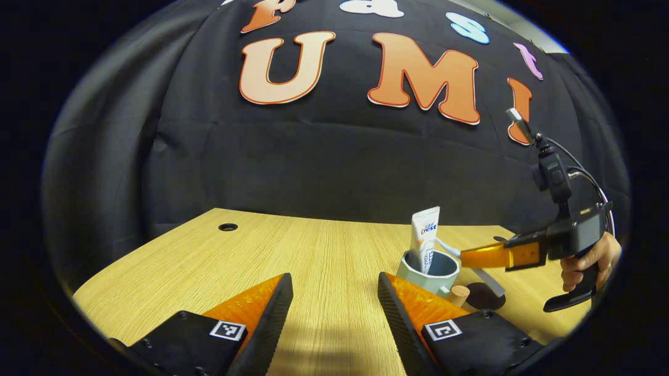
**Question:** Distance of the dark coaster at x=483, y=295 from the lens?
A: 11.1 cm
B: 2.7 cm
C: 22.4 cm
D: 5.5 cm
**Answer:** C

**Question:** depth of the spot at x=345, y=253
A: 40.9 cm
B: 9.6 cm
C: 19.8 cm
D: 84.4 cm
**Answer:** A

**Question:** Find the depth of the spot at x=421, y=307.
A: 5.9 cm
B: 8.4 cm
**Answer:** B

